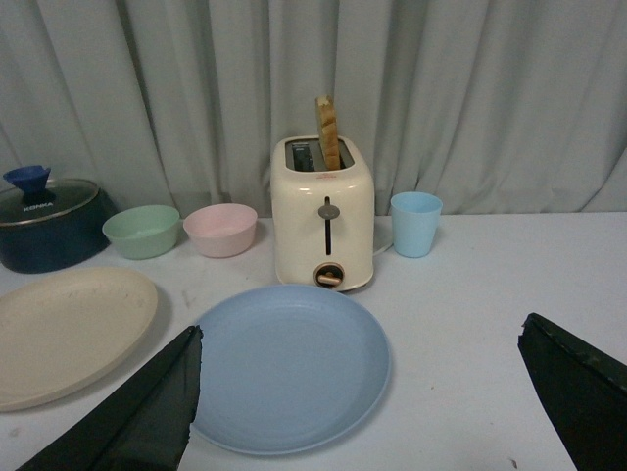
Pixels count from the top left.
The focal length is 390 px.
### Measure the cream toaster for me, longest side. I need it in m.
0.189

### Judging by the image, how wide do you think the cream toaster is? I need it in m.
0.126

